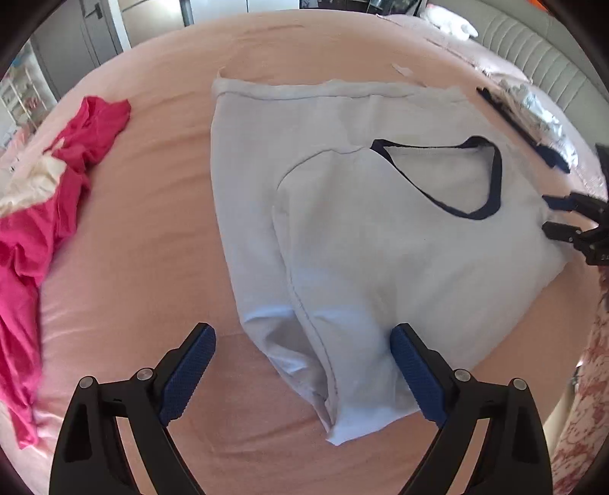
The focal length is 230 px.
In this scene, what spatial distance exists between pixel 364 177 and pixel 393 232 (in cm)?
4.0

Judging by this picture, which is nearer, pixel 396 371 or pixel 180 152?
pixel 396 371

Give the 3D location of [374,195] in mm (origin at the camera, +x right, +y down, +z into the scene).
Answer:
(45, -40, 135)

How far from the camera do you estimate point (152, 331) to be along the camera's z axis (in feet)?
0.38

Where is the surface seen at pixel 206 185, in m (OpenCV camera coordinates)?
(-0.071, -0.056, 0.160)

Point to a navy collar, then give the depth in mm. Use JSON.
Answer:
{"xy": [495, 179], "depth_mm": 166}

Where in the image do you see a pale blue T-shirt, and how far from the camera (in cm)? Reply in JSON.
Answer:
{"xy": [381, 244], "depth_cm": 12.5}

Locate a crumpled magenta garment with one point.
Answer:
[46,213]

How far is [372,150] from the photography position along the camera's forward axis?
148 millimetres

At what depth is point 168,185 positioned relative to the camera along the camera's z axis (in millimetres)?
161

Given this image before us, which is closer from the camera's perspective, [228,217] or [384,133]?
[228,217]

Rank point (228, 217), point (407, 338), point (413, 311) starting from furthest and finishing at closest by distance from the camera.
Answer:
point (228, 217), point (413, 311), point (407, 338)

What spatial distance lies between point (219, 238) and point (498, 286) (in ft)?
0.65

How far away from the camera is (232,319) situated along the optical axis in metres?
0.12

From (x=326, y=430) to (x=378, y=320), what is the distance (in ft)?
0.21

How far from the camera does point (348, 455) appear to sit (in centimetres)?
9.1

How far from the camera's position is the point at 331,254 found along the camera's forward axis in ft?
0.39

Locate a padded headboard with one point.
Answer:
[533,46]

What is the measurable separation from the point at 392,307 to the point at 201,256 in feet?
0.38

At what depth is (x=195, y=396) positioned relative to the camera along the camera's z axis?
0.337 feet

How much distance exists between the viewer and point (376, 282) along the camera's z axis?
117 millimetres
